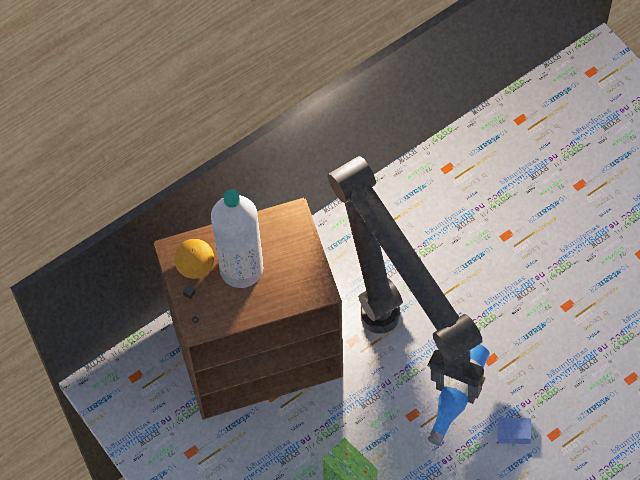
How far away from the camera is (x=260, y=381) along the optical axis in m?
3.87

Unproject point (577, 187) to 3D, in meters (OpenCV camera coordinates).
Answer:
(0.594, -0.121, 4.070)

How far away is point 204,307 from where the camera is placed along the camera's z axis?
350.6 centimetres

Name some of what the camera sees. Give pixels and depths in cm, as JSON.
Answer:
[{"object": "box", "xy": [514, 430], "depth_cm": 378.1}]

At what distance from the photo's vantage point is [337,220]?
4.04 m

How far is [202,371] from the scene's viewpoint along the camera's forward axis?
12.260 ft

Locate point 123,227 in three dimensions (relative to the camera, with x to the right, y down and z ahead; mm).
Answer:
(-391, -25, 3510)

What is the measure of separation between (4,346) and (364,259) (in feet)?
4.66

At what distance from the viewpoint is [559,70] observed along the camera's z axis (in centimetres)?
420.9

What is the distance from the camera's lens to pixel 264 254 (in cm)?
355.5

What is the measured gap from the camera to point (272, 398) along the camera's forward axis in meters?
3.86

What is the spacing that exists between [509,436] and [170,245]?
0.84 m

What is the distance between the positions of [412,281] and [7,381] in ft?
5.31

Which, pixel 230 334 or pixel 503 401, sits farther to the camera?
pixel 503 401

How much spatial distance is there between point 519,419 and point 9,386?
1545mm

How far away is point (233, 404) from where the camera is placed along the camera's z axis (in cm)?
384.7

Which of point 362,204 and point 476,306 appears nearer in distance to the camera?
point 362,204

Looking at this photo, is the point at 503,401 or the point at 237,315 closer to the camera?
the point at 237,315
